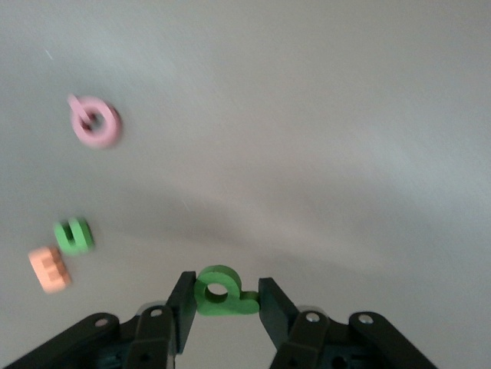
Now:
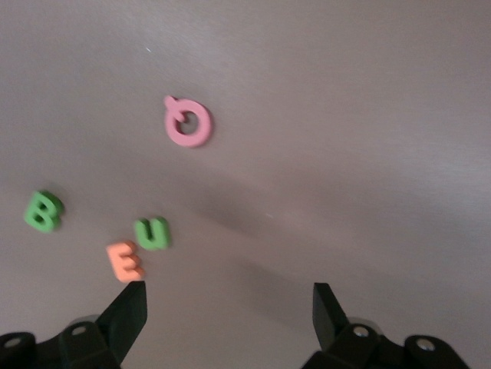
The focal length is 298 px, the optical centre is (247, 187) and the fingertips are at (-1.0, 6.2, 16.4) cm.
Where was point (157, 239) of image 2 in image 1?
[77, 241]
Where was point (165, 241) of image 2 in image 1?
[85, 243]
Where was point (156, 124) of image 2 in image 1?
[61, 125]
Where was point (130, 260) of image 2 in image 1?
[55, 266]
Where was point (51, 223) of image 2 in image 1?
out of view
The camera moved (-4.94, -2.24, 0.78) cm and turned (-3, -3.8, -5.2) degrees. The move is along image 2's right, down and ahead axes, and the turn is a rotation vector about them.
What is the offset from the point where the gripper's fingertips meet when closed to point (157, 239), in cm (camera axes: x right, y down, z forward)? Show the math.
Match in image 1: (77, 241)
Lens distortion: small
Without the rotation = (77, 241) rotated by (3, 3.8, 5.2) degrees = (100, 209)
Disparity in x = 100 - 157 = -57 px
Pixels from centre = 100 - 247 = -147 px
Depth = (focal length × move right - pixels from centre × move ahead) / disparity = (298 × (-4.94) - (-147) × 0.78) / (-57) = (-1472.12 - (-114.66)) / (-57) = -1357.46 / (-57) = 23.8 cm
Right of the camera = (x - centre x) × depth / focal length = (157 - 247) × 23.8 / 298 = -7.2 cm
Down from the camera = (y - centre y) × depth / focal length = (239 - 187) × 23.8 / 298 = 4.2 cm
From the fingertips = (right, down, depth) - fingertips = (-7.2, 4.2, 23.8) - (-1.0, 6.2, 16.4) = (-6.2, -2.0, 7.4) cm
Would the fingertips close on that exact spot? no
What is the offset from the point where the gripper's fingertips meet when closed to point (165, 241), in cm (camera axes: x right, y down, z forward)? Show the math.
Match in image 1: (85, 243)
Lens distortion: small
Without the rotation = (85, 243) rotated by (3, 3.8, 5.2) degrees = (107, 212)
Disparity in x = 107 - 165 = -58 px
Pixels from centre = 107 - 247 = -140 px
Depth = (focal length × move right - pixels from centre × move ahead) / disparity = (298 × (-4.94) - (-140) × 0.78) / (-58) = (-1472.12 - (-109.2)) / (-58) = -1362.92 / (-58) = 23.5 cm
Right of the camera = (x - centre x) × depth / focal length = (165 - 247) × 23.5 / 298 = -6.5 cm
Down from the camera = (y - centre y) × depth / focal length = (241 - 187) × 23.5 / 298 = 4.3 cm
From the fingertips = (right, down, depth) - fingertips = (-6.5, 4.3, 23.5) - (-1.0, 6.2, 16.4) = (-5.5, -1.9, 7.1) cm
Would the fingertips close on that exact spot? no
